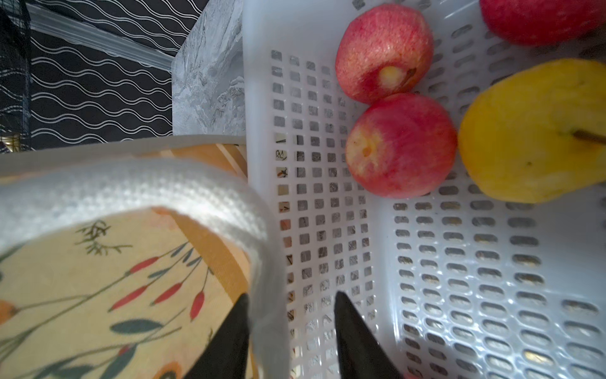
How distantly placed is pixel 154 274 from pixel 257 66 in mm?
129

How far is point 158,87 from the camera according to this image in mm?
688

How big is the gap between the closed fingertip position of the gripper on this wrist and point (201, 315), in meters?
0.053

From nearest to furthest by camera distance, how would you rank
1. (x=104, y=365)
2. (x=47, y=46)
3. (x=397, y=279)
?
(x=104, y=365)
(x=397, y=279)
(x=47, y=46)

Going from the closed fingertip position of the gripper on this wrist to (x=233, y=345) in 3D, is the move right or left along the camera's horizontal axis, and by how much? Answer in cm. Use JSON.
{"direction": "left", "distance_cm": 1.8}

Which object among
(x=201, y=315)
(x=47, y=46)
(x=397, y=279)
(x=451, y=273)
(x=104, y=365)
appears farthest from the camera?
(x=47, y=46)

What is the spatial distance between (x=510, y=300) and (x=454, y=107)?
112mm

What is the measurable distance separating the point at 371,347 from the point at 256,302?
4.1 centimetres

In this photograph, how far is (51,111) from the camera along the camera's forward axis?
0.521 m

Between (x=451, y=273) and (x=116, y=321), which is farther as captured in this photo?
(x=451, y=273)

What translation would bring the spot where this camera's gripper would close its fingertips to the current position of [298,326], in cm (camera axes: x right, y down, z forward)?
(0.5, 3.2, 3.7)

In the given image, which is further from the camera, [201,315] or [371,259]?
[371,259]

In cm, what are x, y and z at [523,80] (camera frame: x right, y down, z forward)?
(9.4, -3.9, 8.6)

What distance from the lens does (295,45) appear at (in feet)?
0.482

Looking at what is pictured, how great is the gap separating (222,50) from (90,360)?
43.8cm

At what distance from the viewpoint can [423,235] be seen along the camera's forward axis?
0.510 feet

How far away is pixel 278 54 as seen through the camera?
141 millimetres

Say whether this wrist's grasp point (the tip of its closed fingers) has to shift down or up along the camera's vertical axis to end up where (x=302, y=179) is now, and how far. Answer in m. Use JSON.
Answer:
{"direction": "up", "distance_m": 0.053}

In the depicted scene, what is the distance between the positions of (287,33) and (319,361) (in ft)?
0.668

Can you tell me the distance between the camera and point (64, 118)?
53.5cm

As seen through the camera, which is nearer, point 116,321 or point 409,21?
point 116,321

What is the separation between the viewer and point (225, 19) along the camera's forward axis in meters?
0.389

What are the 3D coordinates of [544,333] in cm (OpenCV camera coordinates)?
(13.3, 7.4, 11.2)

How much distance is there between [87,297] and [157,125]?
713 mm

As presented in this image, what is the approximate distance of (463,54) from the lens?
0.135 meters

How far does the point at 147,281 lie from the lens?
111 millimetres

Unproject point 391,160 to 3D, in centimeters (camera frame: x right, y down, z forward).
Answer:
(5.3, -1.2, 11.3)
